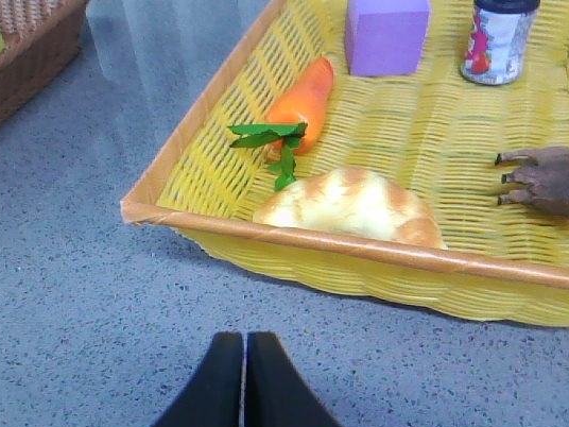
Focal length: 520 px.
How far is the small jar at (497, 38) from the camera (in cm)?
39.5
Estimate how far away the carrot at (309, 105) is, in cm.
39.8
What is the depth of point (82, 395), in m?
0.28
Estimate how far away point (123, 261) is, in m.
0.35
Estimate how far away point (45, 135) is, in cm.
46.4
